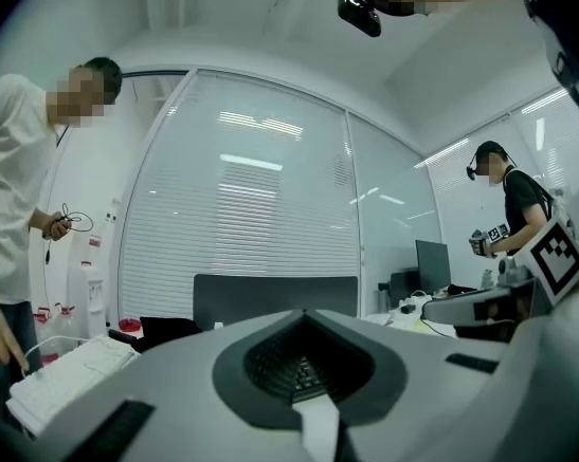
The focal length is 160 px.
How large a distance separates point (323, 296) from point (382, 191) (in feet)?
2.820

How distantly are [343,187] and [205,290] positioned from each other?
903 millimetres

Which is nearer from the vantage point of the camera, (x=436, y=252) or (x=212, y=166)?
(x=212, y=166)

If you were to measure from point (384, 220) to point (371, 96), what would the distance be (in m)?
1.555

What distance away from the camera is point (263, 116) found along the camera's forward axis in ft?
2.827

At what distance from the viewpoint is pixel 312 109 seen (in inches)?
40.13

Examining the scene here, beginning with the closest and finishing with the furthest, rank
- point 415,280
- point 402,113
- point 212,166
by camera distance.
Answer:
point 212,166 < point 415,280 < point 402,113

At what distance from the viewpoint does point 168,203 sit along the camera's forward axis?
2.000 ft

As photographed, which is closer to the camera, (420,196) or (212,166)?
(212,166)

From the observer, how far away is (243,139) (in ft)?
2.589

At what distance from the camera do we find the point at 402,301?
2.672 feet

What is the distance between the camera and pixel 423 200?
1.241m

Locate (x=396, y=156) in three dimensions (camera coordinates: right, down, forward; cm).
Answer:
(98.1, -70.0, 122.6)

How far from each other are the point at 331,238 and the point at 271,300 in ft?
1.441

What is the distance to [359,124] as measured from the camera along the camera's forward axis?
1146mm

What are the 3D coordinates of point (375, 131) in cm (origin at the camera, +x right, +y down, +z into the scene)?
(76.7, -91.9, 120.5)

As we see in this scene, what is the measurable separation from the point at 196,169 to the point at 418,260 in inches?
51.59

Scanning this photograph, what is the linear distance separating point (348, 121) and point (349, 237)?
3.180ft

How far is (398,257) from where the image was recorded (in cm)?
96.7

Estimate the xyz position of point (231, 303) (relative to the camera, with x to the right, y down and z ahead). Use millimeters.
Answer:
(-235, 289, 587)

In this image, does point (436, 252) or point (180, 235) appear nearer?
point (180, 235)

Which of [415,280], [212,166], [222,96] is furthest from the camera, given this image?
[415,280]

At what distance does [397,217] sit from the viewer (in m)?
1.043
